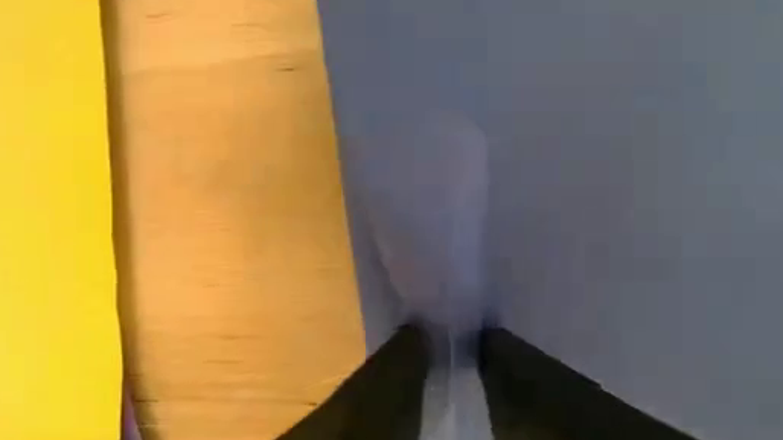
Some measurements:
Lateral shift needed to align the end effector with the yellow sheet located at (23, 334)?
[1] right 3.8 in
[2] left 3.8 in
[2] left 3.8 in
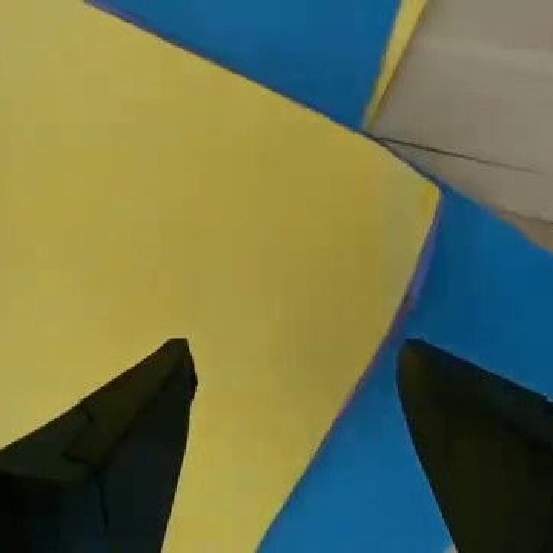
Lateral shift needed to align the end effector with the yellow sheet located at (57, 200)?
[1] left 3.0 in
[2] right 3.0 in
[1] left 3.0 in
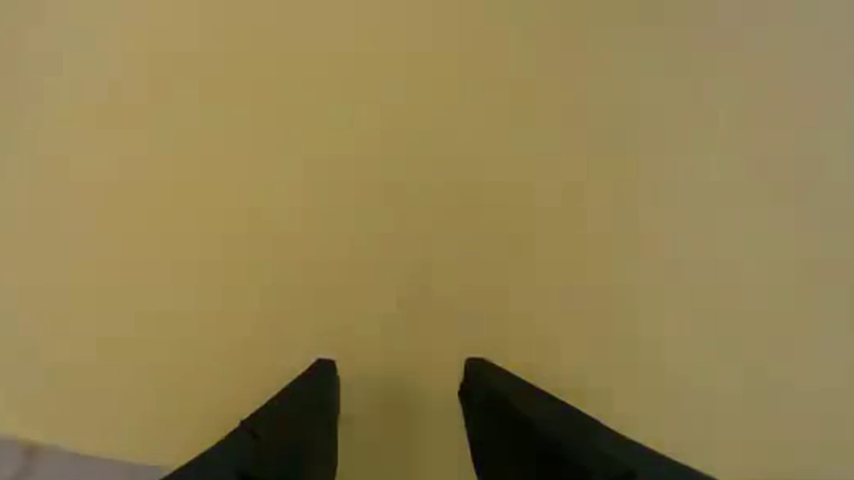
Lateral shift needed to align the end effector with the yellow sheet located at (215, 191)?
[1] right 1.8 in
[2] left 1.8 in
[2] left 1.8 in
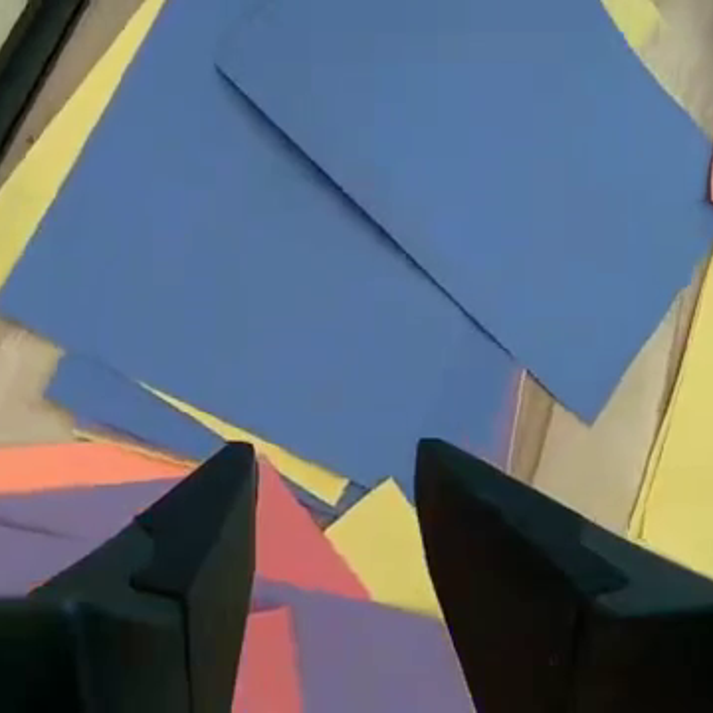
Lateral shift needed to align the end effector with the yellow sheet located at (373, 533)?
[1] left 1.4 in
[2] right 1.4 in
[2] right 1.4 in
